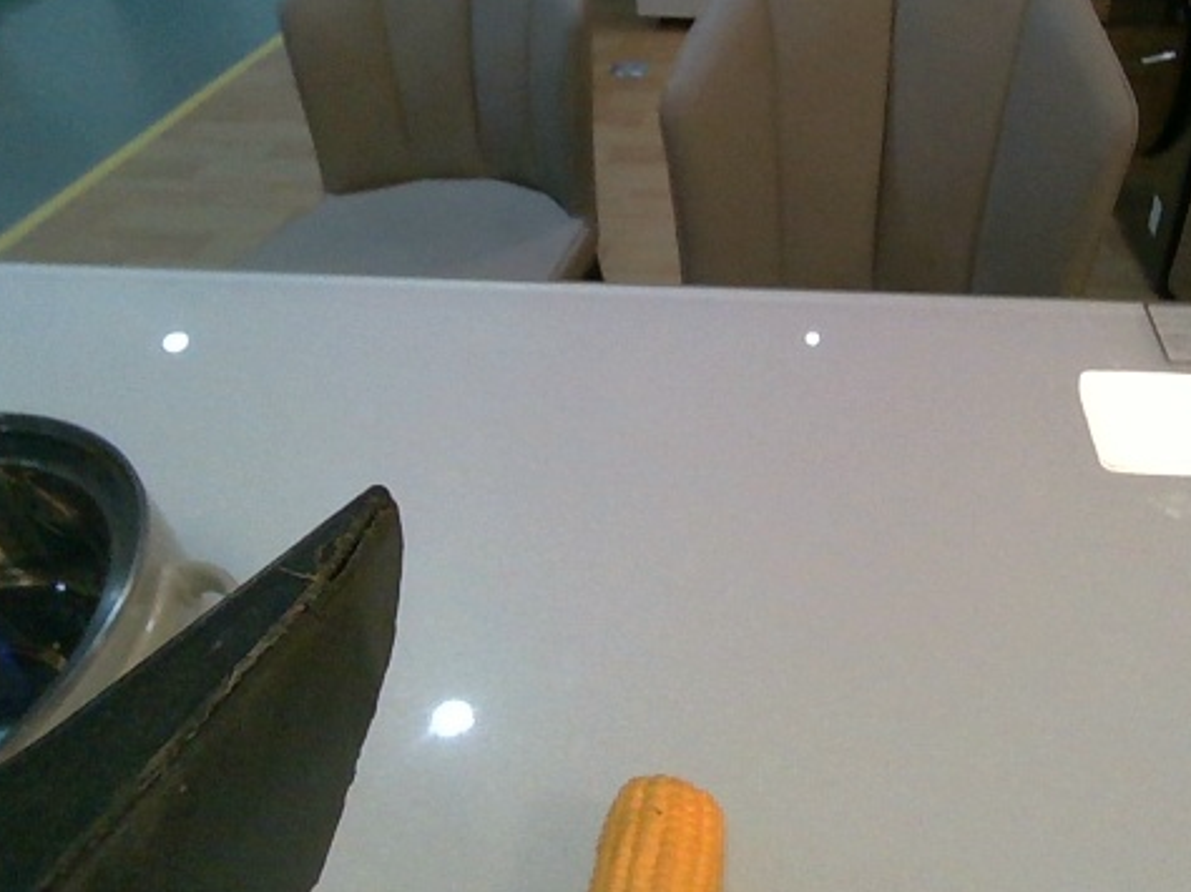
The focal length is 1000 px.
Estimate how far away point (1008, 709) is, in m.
0.480
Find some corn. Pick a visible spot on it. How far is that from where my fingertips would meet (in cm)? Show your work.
Where the fingertips would meet: pixel (807, 530), depth: about 10.0 cm
Corn: pixel (664, 822), depth: about 36.9 cm
Forward = object depth - fingertip depth = 36.9 - 10.0 = 26.9 cm
Right of the fingertips: about -3.2 cm
Down from the fingertips: about 16.9 cm
Total distance = sqrt(forward^2 + right^2 + down^2) = sqrt(26.9^2 + (-3.2)^2 + 16.9^2) = 31.9 cm
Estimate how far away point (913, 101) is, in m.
1.063
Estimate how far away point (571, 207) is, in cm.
145.3
